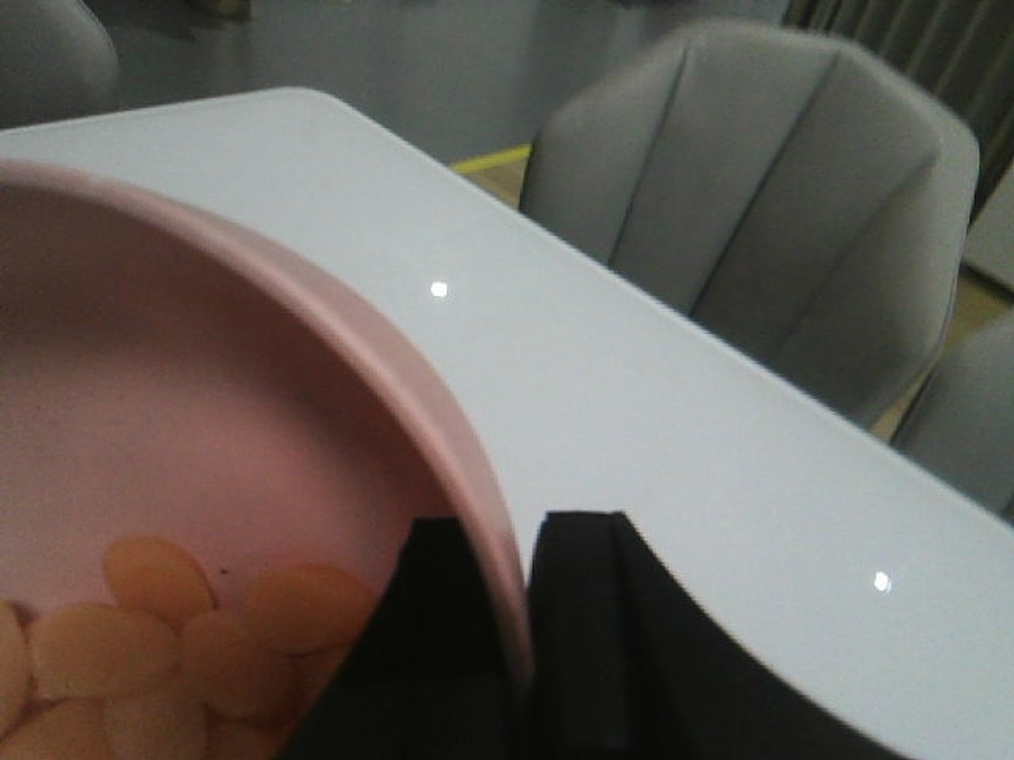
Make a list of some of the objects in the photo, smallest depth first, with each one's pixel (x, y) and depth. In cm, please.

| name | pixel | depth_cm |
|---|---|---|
| orange oval candy | [167, 721] | 14.2 |
| orange oval candy | [15, 665] | 14.3 |
| orange oval candy | [304, 608] | 14.4 |
| orange oval candy | [227, 668] | 14.4 |
| orange oval candy | [80, 649] | 14.5 |
| orange oval candy | [156, 575] | 14.9 |
| gray upholstered chair | [959, 426] | 73.5 |
| gray upholstered chair | [792, 195] | 85.9 |

